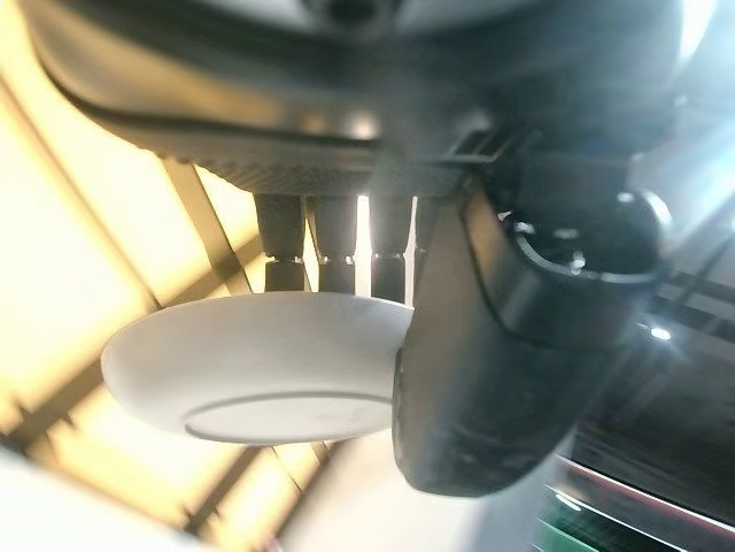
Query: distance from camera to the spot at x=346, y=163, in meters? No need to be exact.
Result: 0.06 meters.
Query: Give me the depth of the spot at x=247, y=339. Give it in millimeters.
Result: 104 millimeters.
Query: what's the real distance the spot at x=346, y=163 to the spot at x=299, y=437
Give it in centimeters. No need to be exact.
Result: 18 centimeters.
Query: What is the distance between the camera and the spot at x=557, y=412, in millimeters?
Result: 65 millimeters.
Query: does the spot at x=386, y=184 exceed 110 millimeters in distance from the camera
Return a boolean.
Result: False
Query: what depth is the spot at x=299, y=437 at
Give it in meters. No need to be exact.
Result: 0.20 meters.
